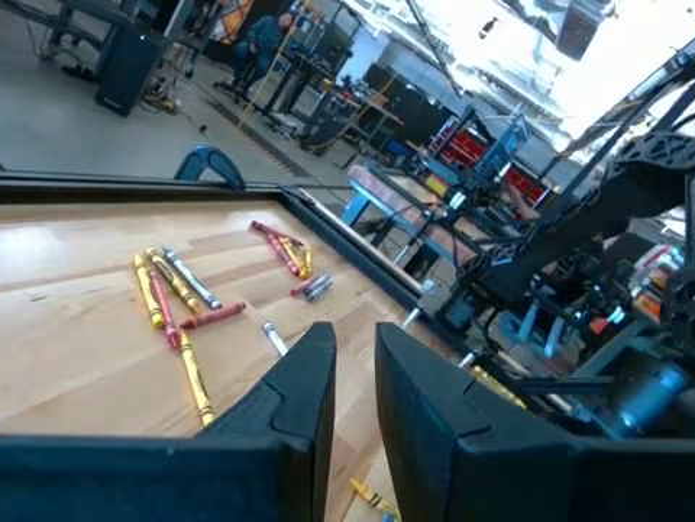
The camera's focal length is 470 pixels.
### How much farther from the camera is the surface at column 193, row 137 than the surface at column 41, row 384? Measure in metres. Round it.
3.5

### Tell me if the surface at column 671, row 163 is nearer to the camera than 0.3 m.
Nope

### Seen from the camera, which is farther off, the surface at column 119, row 128 or the surface at column 581, row 100?
surface at column 581, row 100

### The surface at column 630, row 395 is how far from the camera? Measure in metres. Round it.
0.3

### What is the distance between the camera and the surface at column 23, row 89? Measure in metres. Round it.
2.6

### Could you work out the distance between the surface at column 193, row 137 and the surface at column 630, row 395? Measure in metres. Round it.
3.9

